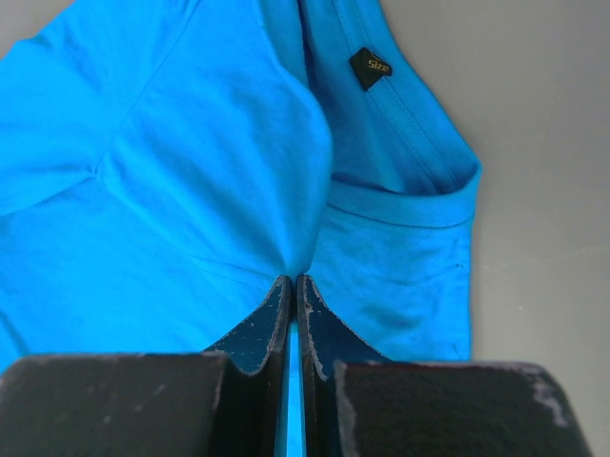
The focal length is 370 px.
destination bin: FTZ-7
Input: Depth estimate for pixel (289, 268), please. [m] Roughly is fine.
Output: 0.16 m
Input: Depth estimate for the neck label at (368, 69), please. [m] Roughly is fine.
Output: 0.18 m
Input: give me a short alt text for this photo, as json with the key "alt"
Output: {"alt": "a black gripper over a crumpled blue garment on a grey surface"}
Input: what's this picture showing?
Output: a black two-fingered gripper is pointing down at a piece of bright blue clothing with a small dark tag, lying folded on a plain grey surface.
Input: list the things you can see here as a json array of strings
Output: ["blue fabric", "small black tag", "black gripper fingers", "grey surface"]
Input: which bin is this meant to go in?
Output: it should go in bin FTZ-7.
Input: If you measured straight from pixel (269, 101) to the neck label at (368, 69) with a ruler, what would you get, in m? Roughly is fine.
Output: 0.05 m
